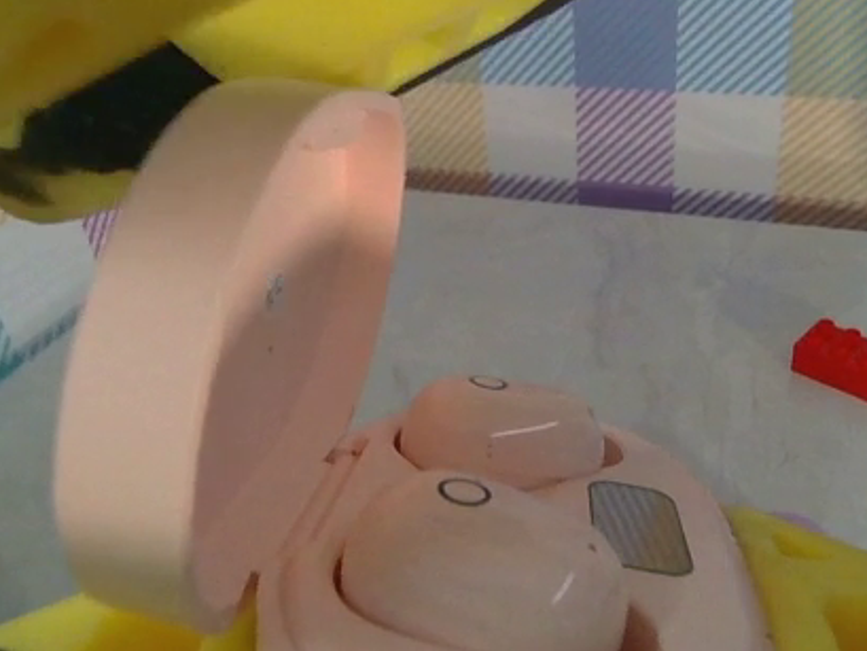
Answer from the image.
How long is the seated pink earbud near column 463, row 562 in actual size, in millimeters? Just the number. 23
